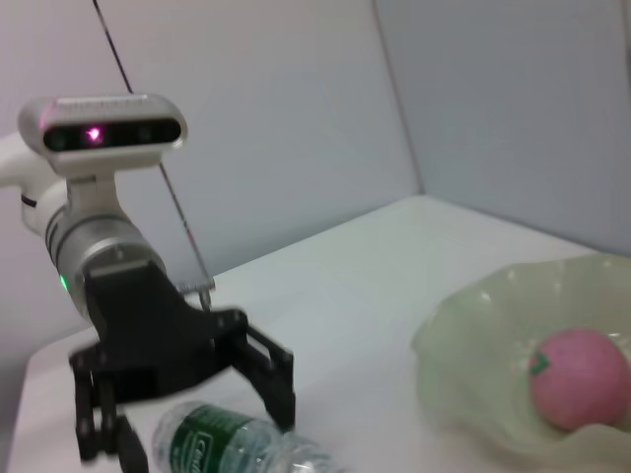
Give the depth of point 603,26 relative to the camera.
I'd say 0.496 metres.
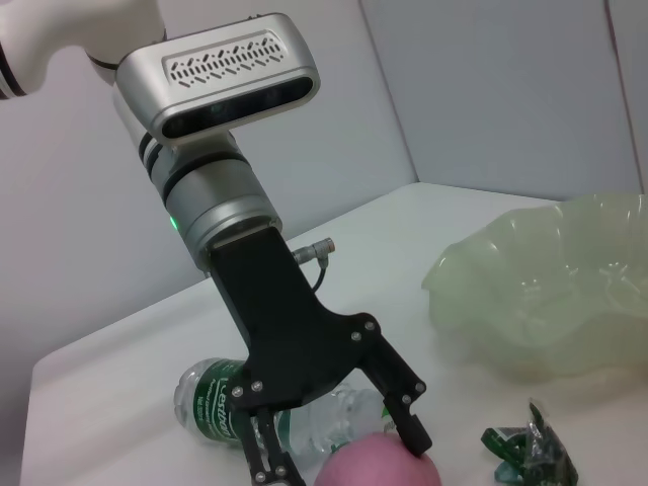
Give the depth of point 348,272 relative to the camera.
I'd say 0.703 metres.
